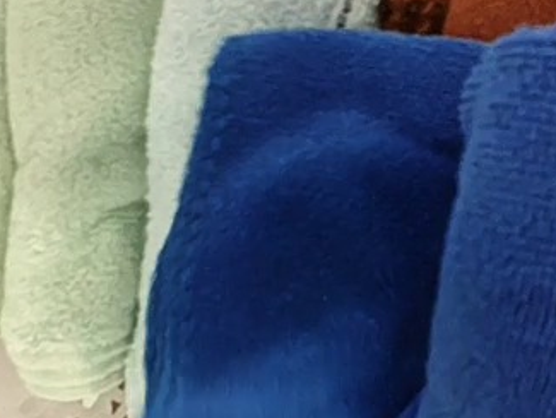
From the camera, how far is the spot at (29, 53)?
5.9 inches
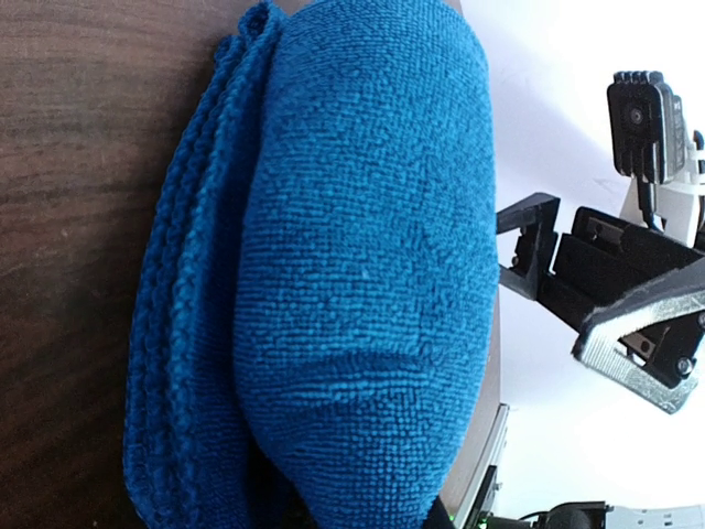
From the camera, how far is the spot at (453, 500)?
11.1 inches
